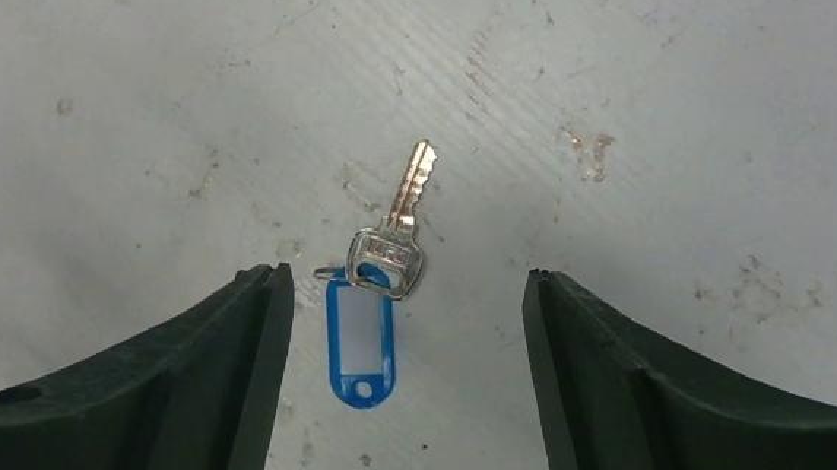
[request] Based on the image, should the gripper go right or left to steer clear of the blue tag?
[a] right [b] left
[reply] [a]
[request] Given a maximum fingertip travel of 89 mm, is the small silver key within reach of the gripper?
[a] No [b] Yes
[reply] [b]
